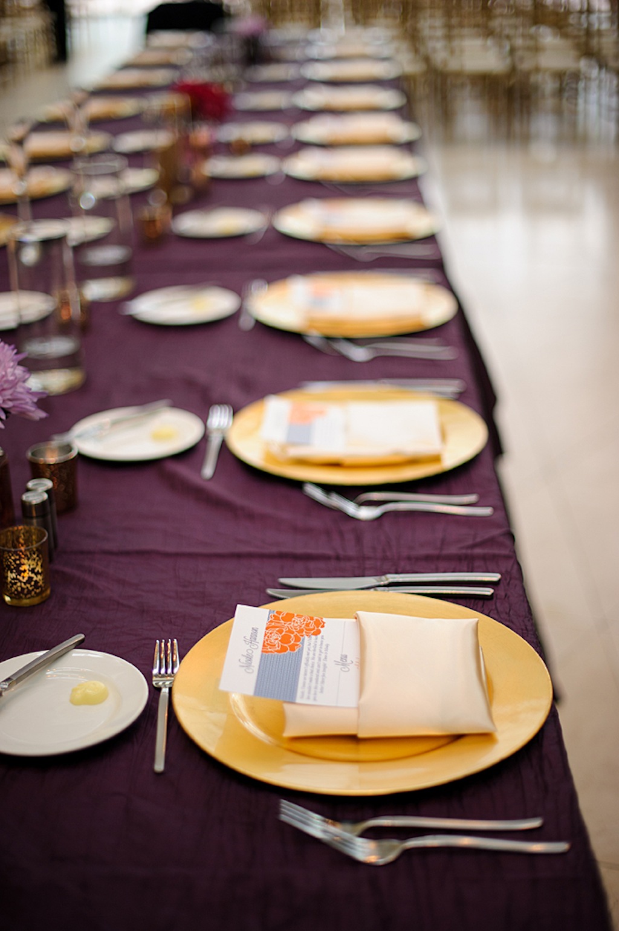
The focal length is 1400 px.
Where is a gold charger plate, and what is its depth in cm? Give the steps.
Position in the image: (353, 756)
Edge pixels: (181, 722), (549, 703)
Apparent span = √((549 − 181)² + (722 − 703)²) = 368 px
True span ≈ 30.9 cm
Distance from the camera = focal length × true span / apparent span = 1400 × 30.9 / 368 = 117.6 cm
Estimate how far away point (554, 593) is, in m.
2.632
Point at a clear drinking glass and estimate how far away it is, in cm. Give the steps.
Position in the image: (48, 305)
Edge pixels: (34, 220), (58, 393)
Apparent span = √((58 − 34)² + (393 − 220)²) = 175 px
True span ≈ 23.9 cm
Distance from the camera = focal length × true span / apparent span = 1400 × 23.9 / 175 = 191.2 cm
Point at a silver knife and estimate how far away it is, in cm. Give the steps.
Position in the image: (396, 589)
Edge pixels: (266, 590), (493, 590)
Apparent span = 493 − 266 = 227 px
True span ≈ 22.3 cm
Distance from the camera = focal length × true span / apparent span = 1400 × 22.3 / 227 = 137.5 cm
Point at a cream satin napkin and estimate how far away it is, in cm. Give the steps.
Position in the image: (408, 682)
Edge pixels: (286, 722), (481, 658)
Apparent span = √((481 − 286)² + (722 − 658)²) = 205 px
True span ≈ 17.5 cm
Distance from the camera = focal length × true span / apparent span = 1400 × 17.5 / 205 = 119.5 cm
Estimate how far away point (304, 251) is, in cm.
263.2
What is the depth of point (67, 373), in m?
1.925
